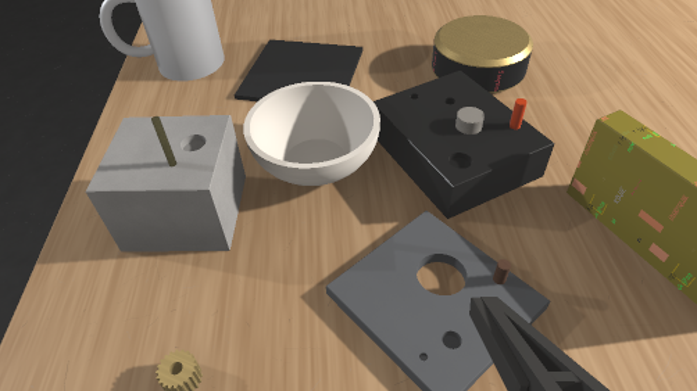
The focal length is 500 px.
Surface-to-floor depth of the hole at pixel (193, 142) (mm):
5
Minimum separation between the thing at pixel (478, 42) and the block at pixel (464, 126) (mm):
13
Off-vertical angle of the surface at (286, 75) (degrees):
90
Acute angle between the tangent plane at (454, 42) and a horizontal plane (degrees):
0
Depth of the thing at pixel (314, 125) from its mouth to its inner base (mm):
38
